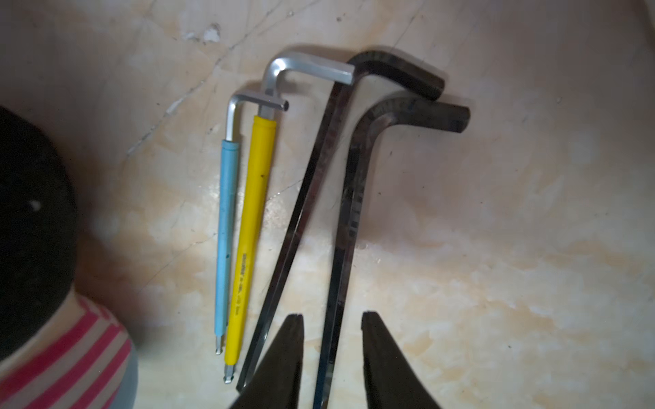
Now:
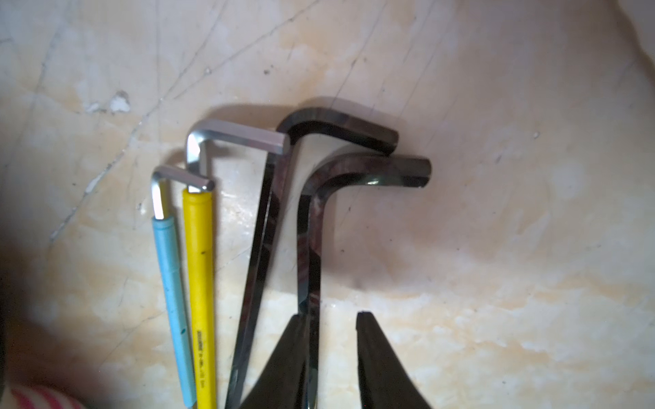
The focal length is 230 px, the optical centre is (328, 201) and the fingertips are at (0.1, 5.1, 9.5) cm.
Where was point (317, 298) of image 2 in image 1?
[354, 234]
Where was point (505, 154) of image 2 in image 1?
[531, 116]
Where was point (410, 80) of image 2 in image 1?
[458, 38]
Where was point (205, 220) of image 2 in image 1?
[268, 145]
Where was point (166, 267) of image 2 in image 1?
[226, 187]
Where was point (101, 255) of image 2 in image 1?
[167, 175]
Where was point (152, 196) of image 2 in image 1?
[227, 117]
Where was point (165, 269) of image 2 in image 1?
[224, 190]
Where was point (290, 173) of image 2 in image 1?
[345, 113]
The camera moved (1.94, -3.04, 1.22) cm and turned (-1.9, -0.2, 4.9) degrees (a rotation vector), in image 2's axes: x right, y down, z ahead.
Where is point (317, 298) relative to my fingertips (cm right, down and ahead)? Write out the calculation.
Match in image 1: (354, 234)
Lens distortion: small
With the camera's turn undone = (354, 234) rotated by (1.9, 0.2, -4.9) degrees = (357, 224)
Shift in y = 224 - 298 = -74 px
Pixels from centre = 224 - 201 = 23 px
Depth = (focal length · move down - pixels from centre · move ahead) / shift = (230 · (-3.04) - 23 · 1.22) / (-74) = (-699.2 - 28.06) / (-74) = -727.26 / (-74) = 9.8 cm
Right of the camera ≈ -0.5 cm
Down from the camera ≈ 3.9 cm
Offset = (right, down, depth) - fingertips = (-0.5, 3.9, 9.8) - (0.1, 5.1, 9.5) = (-0.6, -1.2, 0.3) cm
Between the fingers? maybe
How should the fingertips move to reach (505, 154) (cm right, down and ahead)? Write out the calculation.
Match in image 1: (531, 116)
Lens distortion: small
With the camera's turn undone = (531, 116) rotated by (1.9, 0.2, -4.9) degrees = (527, 89)
Shift in y = 89 - 154 = -65 px
Pixels from centre = 89 - 201 = -112 px
Depth = (focal length · move down - pixels from centre · move ahead) / shift = (230 · (-3.04) - (-112) · 1.22) / (-65) = (-699.2 - (-136.64)) / (-65) = -562.56 / (-65) = 8.7 cm
Right of the camera ≈ 6.7 cm
Down from the camera ≈ -1.6 cm
Offset = (right, down, depth) - fingertips = (6.7, -1.6, 8.7) - (0.1, 5.1, 9.5) = (6.6, -6.7, -0.8) cm
Between the fingers? no
